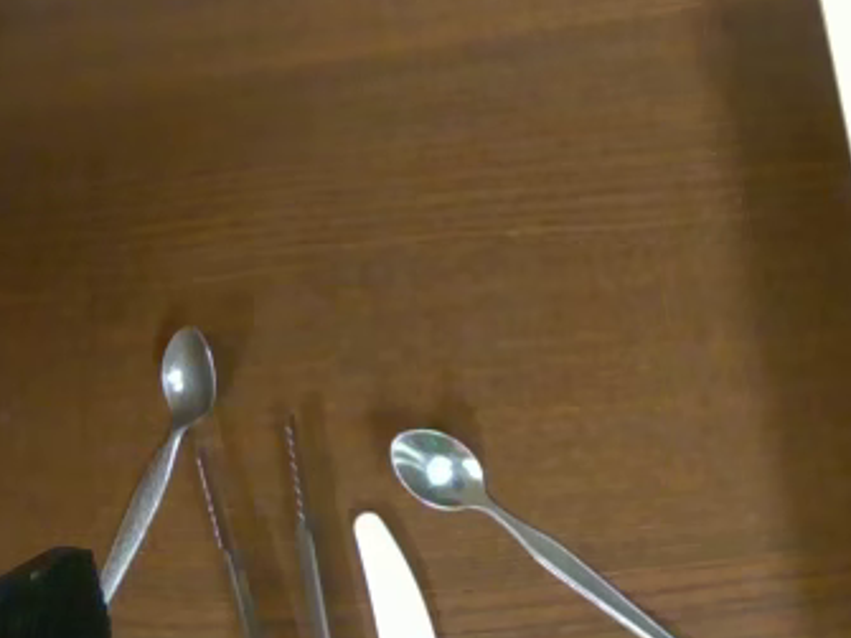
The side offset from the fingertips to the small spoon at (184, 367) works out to 13.7 cm to the left.
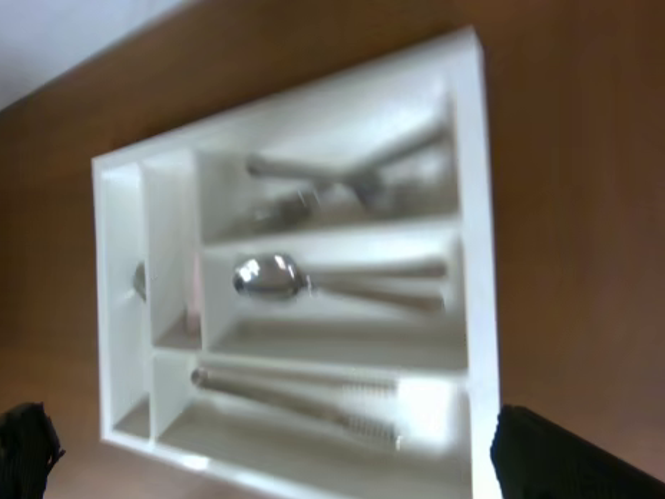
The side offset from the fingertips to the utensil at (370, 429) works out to 8.2 cm to the right.
